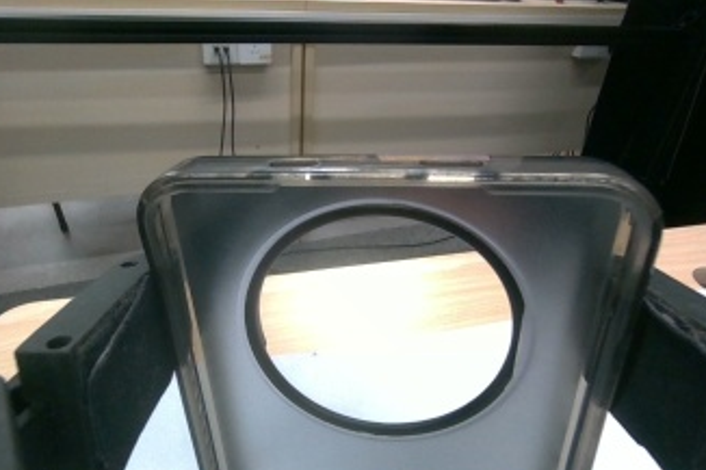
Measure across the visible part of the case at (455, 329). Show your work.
Actual span ≈ 7.3 cm
Edge pixels: (172, 329), (624, 329)
Span in the image = 624 - 172 = 452 px
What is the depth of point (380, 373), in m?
0.25
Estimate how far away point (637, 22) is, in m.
1.10
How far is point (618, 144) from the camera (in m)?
1.26
